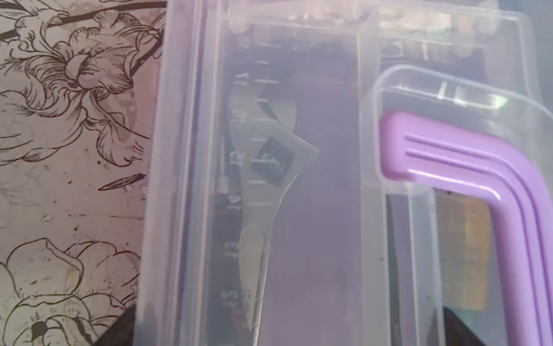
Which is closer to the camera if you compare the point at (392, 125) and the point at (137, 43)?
The point at (392, 125)

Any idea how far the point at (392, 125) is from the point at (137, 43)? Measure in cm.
About 17.2 centimeters

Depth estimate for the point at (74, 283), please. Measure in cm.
About 18.6 centimeters

